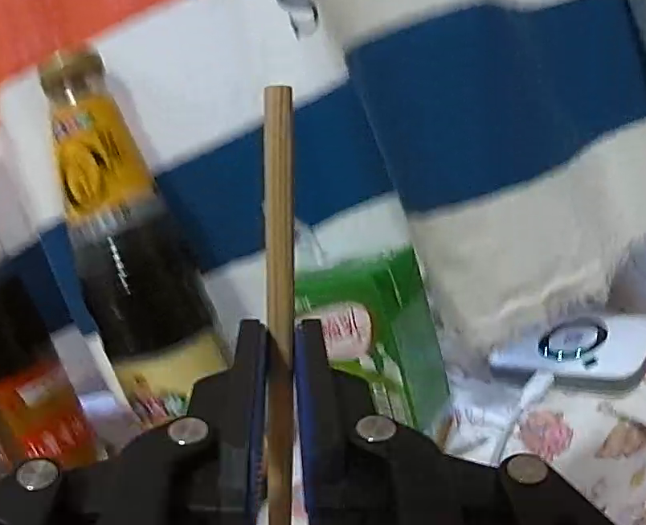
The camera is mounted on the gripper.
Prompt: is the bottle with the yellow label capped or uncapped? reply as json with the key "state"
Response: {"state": "capped"}

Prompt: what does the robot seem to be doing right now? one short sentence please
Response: it's holding a thin wooden stick upright between its gripper fingers.

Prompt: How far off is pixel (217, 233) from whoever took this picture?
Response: 0.257 m.

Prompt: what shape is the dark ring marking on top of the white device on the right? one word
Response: oval

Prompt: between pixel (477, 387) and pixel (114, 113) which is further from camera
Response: Pixel (477, 387).

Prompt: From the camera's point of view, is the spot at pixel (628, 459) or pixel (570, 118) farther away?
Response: The spot at pixel (628, 459).

